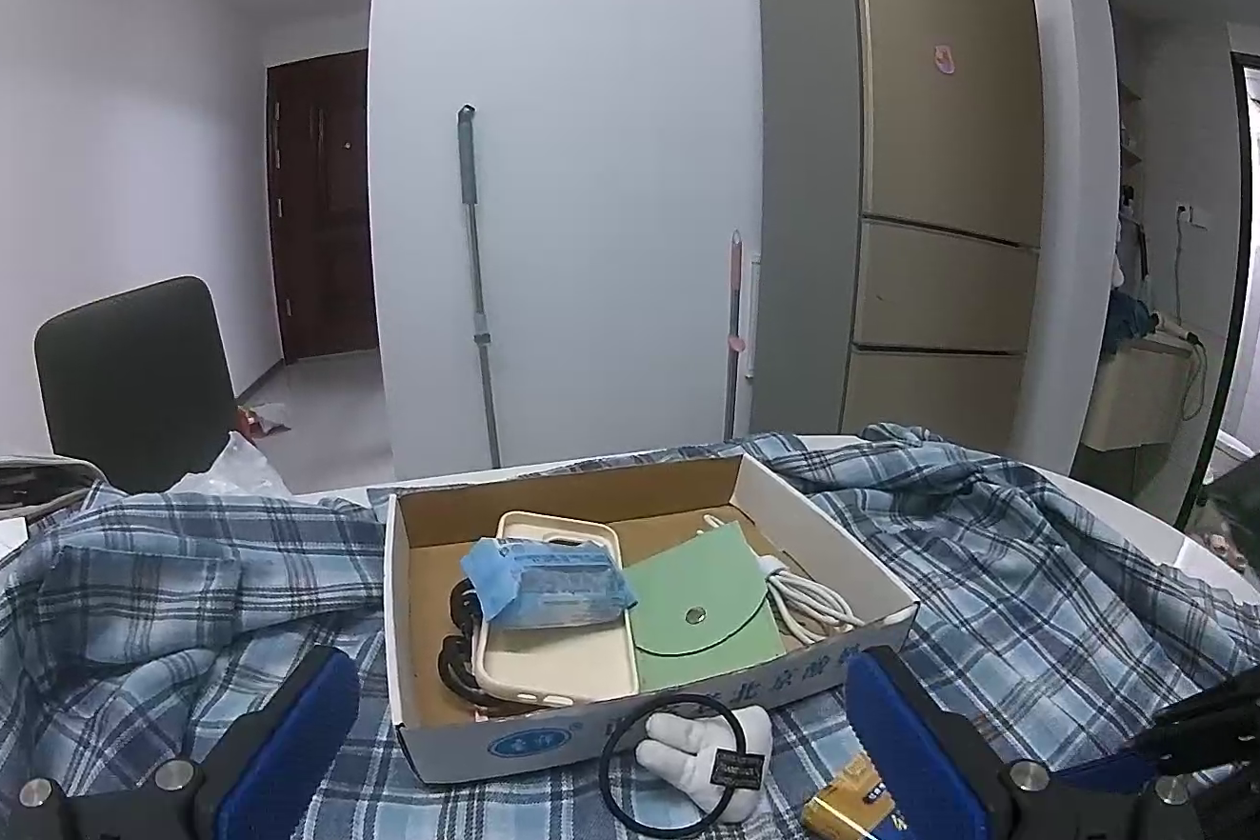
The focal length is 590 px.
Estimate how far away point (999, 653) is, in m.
0.266
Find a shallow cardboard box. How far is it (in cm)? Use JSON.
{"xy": [653, 505], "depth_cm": 39.5}
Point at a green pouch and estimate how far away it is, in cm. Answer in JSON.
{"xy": [701, 621], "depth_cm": 26.7}
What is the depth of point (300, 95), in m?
2.917
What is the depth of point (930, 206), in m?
0.897
